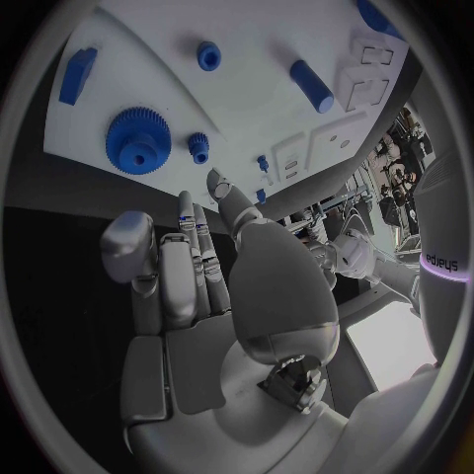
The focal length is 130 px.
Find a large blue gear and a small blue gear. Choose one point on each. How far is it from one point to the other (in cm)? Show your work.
Large blue gear: at (137, 141), depth ≈ 7.6 cm
Small blue gear: at (197, 147), depth ≈ 11.5 cm
Gap in the image plane ≈ 4.0 cm
Depth gap = 11.5 - 7.6 = 3.9 cm
Distance = √(gap in the image plane² + depth gap²) = √(4.0² + 3.9²) = 5.6 cm
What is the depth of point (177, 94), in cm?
7.6
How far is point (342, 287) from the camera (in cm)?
226.5
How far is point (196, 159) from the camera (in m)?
0.120
